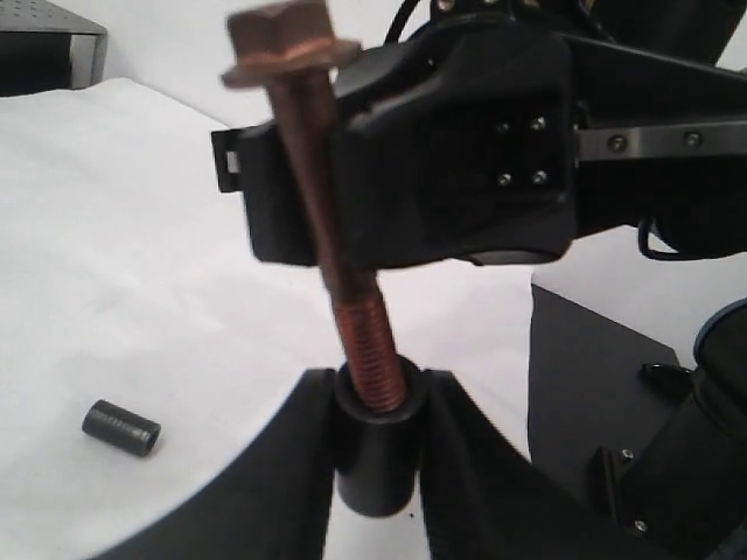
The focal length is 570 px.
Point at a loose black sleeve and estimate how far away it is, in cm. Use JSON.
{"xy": [120, 428], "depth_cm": 28.6}
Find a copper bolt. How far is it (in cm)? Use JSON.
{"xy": [313, 198], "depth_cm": 8.9}
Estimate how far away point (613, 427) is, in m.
0.463
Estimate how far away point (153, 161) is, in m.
0.591
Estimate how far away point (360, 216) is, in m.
0.090
